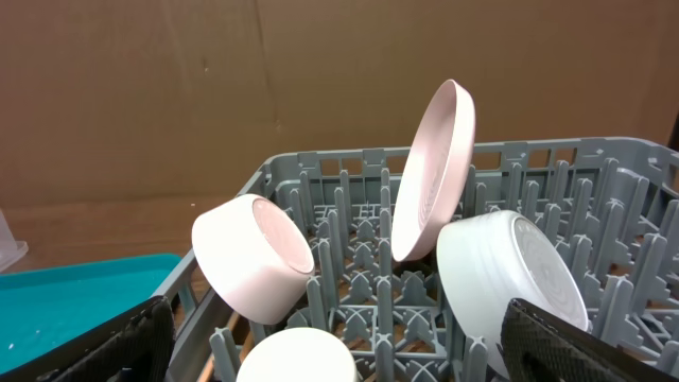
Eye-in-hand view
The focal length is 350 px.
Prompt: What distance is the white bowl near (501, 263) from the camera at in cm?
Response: 20.5 centimeters or so.

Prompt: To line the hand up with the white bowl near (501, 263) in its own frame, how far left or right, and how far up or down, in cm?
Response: You'd move 9.8 centimeters right and 5.4 centimeters down.

